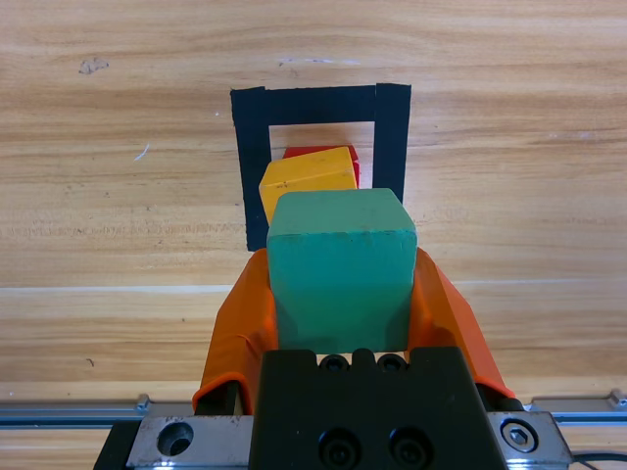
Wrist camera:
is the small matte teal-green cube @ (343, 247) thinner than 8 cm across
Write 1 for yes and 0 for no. 1
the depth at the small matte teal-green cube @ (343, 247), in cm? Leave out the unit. 10.7
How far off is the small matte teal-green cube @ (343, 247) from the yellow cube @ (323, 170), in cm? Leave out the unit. 6.6
